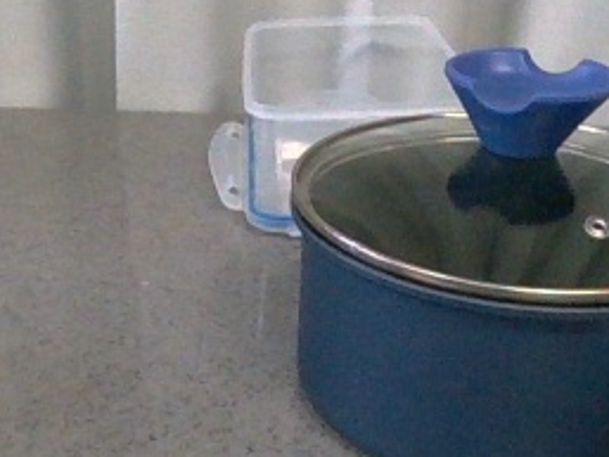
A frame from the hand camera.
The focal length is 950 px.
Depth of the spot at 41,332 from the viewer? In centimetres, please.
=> 43.5 centimetres
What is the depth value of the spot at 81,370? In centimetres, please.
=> 40.6 centimetres
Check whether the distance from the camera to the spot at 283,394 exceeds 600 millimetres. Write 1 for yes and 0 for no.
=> 0
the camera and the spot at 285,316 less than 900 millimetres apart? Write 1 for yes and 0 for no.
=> 1
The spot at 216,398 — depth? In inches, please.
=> 15.3 inches
